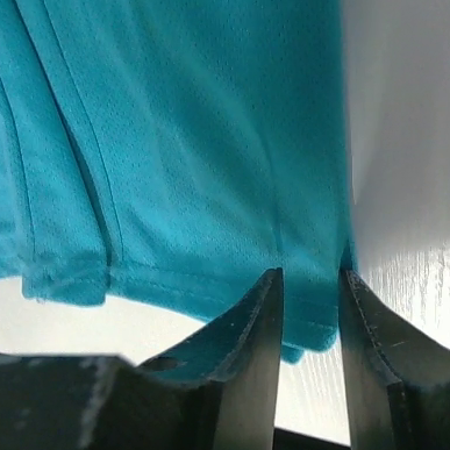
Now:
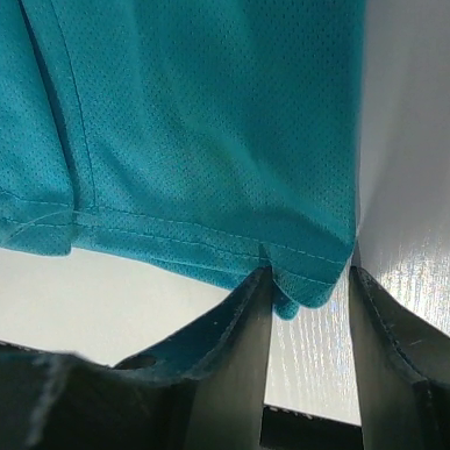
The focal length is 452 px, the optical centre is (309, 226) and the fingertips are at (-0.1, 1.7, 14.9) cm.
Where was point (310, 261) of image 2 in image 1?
[314, 308]
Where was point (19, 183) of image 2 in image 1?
[59, 245]
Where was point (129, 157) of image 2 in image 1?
[152, 220]
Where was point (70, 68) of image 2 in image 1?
[98, 148]
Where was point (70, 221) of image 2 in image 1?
[103, 275]
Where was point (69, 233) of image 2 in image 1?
[102, 286]
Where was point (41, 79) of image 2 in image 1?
[74, 161]
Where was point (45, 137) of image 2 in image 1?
[80, 207]
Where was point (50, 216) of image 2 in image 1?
[86, 272]
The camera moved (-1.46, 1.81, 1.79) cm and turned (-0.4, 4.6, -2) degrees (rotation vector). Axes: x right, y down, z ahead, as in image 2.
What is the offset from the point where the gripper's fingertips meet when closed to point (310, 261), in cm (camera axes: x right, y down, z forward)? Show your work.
Match in image 1: (314, 308)
Lens distortion: small
Corrected for the turn = (314, 308) rotated by (0.4, -4.6, 2) degrees = (275, 304)
Parallax in y = 304 - 261 = 43 px
Pixels from centre = 304 - 226 = 78 px
Depth = (focal length * move down - pixels from centre * move ahead) / parallax = (452 * 1.81 - 78 * 1.79) / 43 = (818.12 - 139.62) / 43 = 678.5 / 43 = 15.8 cm
Right of the camera = (x - centre x) * depth / focal length = (310 - 309) * 15.8 / 452 = 0.0 cm
Down from the camera = (y - centre y) * depth / focal length = (261 - 226) * 15.8 / 452 = 1.2 cm
Offset = (right, down, depth) - fingertips = (0.0, 1.2, 15.8) - (-0.1, 1.7, 14.9) = (0.1, -0.5, 0.9) cm
Is that point where the fingertips would close? maybe
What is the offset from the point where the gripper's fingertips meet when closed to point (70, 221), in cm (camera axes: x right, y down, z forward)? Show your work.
Match in image 1: (103, 275)
Lens distortion: small
Corrected for the turn = (103, 275) rotated by (0.4, -4.6, 2) degrees = (56, 266)
Parallax in y = 266 - 221 = 45 px
Pixels from centre = 266 - 226 = 40 px
Depth = (focal length * move down - pixels from centre * move ahead) / parallax = (452 * 1.81 - 40 * 1.79) / 45 = (818.12 - 71.6) / 45 = 746.52 / 45 = 16.6 cm
Right of the camera = (x - centre x) * depth / focal length = (70 - 309) * 16.6 / 452 = -8.8 cm
Down from the camera = (y - centre y) * depth / focal length = (221 - 226) * 16.6 / 452 = -0.2 cm
Offset = (right, down, depth) - fingertips = (-8.8, -0.2, 16.6) - (-0.1, 1.7, 14.9) = (-8.7, -1.9, 1.7) cm
Is that point where the fingertips would close? no
